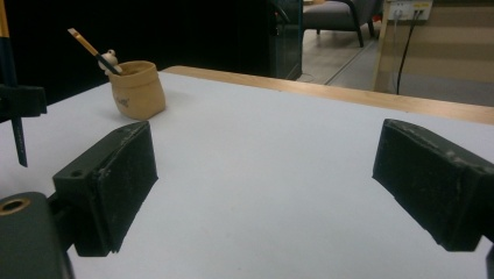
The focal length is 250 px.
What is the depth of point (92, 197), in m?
0.064
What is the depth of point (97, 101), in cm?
49.5
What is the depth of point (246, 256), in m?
0.199
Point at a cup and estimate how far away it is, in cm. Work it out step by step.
Pixel: (138, 92)
Opposite edges: (113, 97), (160, 83)
Apparent size = sqrt((160 - 113)**2 + (97 - 83)**2) = 49 px
Actual size ~ 7.7 cm
Distance from the camera = focal length * actual size / apparent size = 250 * 7.7 / 49 = 39.3 cm
